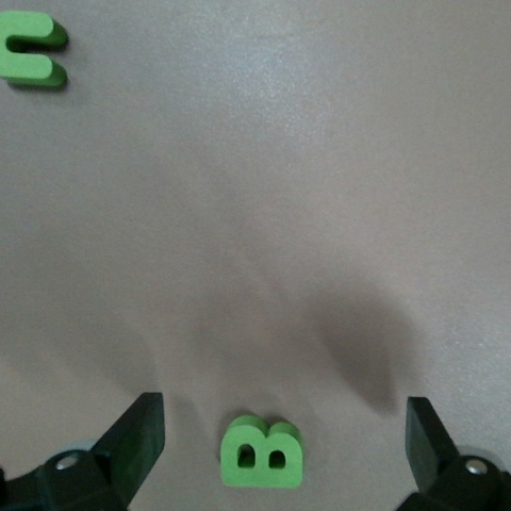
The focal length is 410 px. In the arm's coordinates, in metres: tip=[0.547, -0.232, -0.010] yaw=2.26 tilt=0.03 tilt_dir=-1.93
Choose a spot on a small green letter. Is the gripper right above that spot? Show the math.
Small green letter: at (262, 457)
Where the gripper would land: (286, 416)
Offset right in the image ≈ -0.009 m
Offset up in the image ≈ -0.012 m
Image right, in the arm's axes = (cos(yaw), sin(yaw)) = (cos(2.26), sin(2.26)) = (-0.636, 0.772)
Image up, in the arm's axes = (-sin(yaw), cos(yaw)) = (-0.772, -0.636)
Move = offset right × image right + offset up × image up = -0.009 × (-0.636, 0.772) + (-0.012) × (-0.772, -0.636) = (0.015, 0.001) m
New position = tip + move = (0.547, -0.232) + (0.015, 0.001) = (0.562, -0.231) m
Length of the move = √(0.015² + 0.001²) = 0.015 m
Lined up (within 0.02 m)? 0.015 < 0.02, so yes
